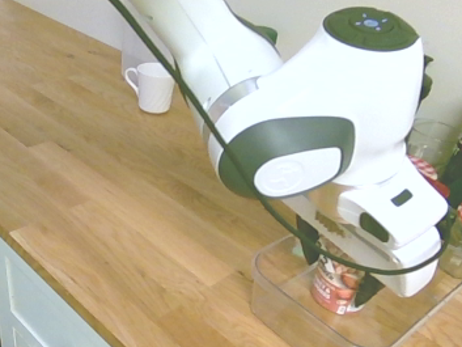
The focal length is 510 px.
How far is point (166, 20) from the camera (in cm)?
41.4
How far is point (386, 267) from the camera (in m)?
0.49
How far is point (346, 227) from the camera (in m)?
0.52
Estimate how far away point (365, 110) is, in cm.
38.4
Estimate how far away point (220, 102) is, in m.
0.41
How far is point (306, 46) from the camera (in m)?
0.39
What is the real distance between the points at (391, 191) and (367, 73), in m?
0.13
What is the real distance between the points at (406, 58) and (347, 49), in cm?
4.3
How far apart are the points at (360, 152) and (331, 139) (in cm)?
5.0
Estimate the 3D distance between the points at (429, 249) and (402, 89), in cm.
16.1
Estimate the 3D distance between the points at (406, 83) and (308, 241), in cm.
27.8
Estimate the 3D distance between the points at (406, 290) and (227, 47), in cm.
27.8
